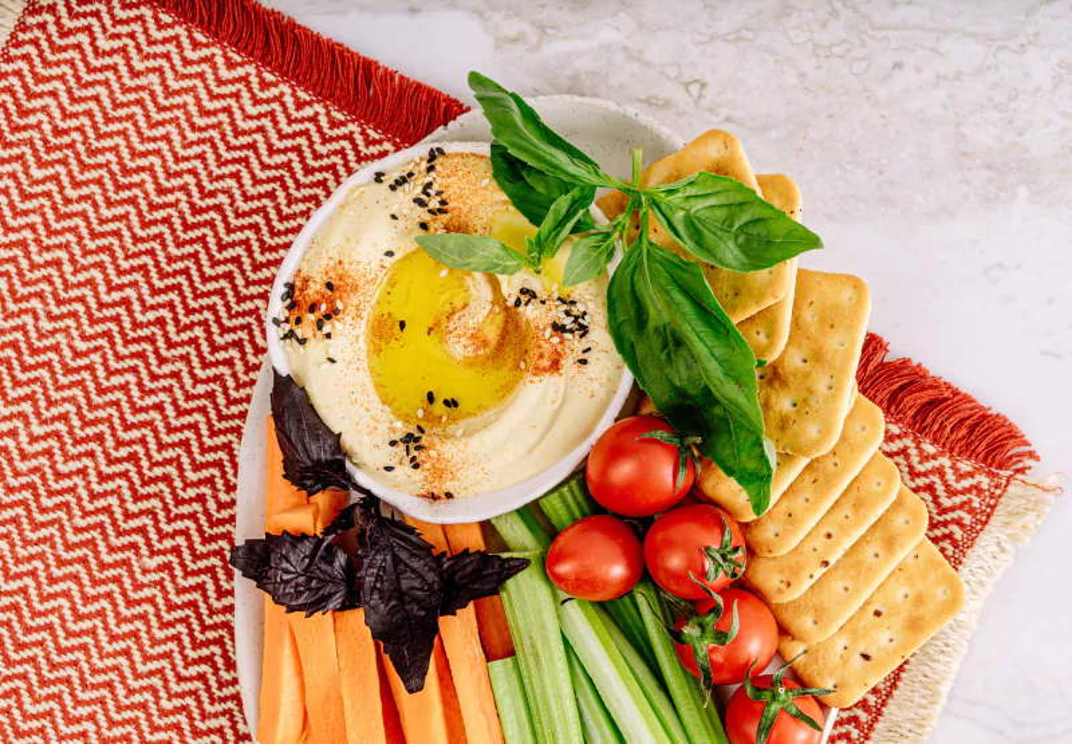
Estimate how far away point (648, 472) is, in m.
0.572
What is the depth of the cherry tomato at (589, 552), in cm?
58.0
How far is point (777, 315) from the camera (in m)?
0.571
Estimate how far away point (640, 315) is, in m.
0.546
